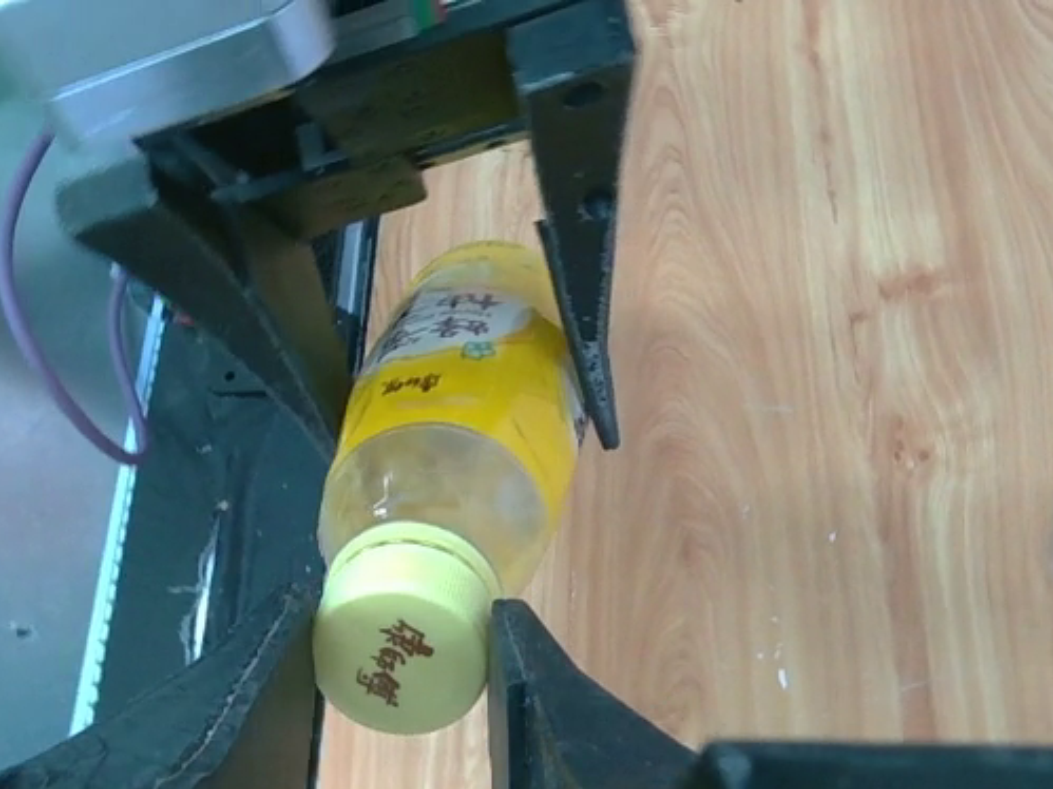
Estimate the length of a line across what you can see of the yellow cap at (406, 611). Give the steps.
Physical size ≈ 3.4 cm
Edge pixels: (389, 730), (419, 523)
Size in pixels = sqrt((419 - 389)^2 + (730 - 523)^2) = 209 px
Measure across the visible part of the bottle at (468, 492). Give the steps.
Physical size ≈ 4.8 cm
Edge pixels: (335, 454), (558, 519)
Size in pixels = sqrt((558 - 335)^2 + (519 - 454)^2) = 232 px
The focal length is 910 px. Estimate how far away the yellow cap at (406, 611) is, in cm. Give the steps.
Depth = focal length * physical size / size in pixels = 910 * 3.4 / 209 = 14.8 cm
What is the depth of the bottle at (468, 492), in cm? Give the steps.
Depth = focal length * physical size / size in pixels = 910 * 4.8 / 232 = 18.8 cm
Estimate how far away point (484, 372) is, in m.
0.198
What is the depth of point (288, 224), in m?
0.233
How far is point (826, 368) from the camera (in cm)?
44.4
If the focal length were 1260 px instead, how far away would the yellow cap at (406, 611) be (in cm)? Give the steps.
Depth = focal length * physical size / size in pixels = 1260 * 3.4 / 209 = 20.5 cm
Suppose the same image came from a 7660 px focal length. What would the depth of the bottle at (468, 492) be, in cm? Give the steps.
Depth = focal length * physical size / size in pixels = 7660 * 4.8 / 232 = 158.5 cm
